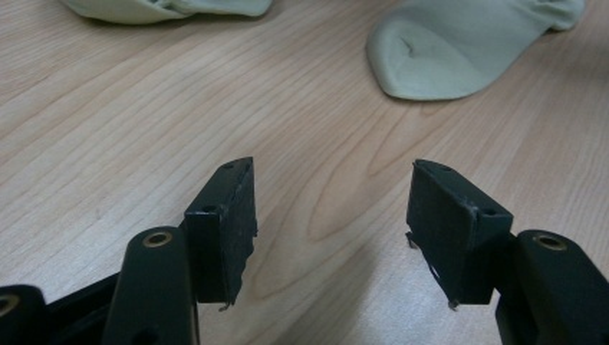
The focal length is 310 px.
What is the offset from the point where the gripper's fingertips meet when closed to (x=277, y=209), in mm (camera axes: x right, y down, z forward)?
(-20, 7, 7)

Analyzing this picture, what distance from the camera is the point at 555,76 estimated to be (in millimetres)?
190

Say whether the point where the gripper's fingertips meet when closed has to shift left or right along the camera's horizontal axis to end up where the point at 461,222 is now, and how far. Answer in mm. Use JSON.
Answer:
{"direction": "right", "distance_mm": 26}

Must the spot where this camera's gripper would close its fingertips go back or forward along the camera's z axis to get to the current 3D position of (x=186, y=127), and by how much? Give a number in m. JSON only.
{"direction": "forward", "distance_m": 0.020}

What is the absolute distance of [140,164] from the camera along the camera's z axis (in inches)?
4.80

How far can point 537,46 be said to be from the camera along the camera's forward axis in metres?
0.20

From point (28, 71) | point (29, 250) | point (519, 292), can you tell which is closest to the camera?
point (519, 292)

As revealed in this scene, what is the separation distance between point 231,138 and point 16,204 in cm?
7.8

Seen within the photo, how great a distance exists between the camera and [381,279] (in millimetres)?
112

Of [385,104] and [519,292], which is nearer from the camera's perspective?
[519,292]

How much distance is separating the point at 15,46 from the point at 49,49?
14 millimetres

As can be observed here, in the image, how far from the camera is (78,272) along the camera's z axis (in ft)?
0.33

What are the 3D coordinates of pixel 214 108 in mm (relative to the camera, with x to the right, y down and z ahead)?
(-41, -29, 141)

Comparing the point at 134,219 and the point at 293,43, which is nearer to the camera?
the point at 134,219

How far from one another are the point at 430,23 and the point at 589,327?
0.606ft

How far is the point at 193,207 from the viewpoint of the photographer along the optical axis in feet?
0.23

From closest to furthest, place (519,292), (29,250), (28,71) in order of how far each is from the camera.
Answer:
(519,292), (29,250), (28,71)

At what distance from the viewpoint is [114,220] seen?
0.359ft

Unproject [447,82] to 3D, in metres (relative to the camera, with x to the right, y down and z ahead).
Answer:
(0.076, -0.048, 0.166)

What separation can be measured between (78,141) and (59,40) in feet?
0.21

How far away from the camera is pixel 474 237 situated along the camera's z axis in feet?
0.22

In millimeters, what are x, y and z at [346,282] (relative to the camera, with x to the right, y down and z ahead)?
(15, 39, 110)

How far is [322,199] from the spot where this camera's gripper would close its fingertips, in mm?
13

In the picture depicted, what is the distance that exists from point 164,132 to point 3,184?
0.186 ft

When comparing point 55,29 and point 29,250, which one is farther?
point 55,29

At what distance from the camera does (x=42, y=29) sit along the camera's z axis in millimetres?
151

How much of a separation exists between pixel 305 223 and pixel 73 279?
3.07 inches
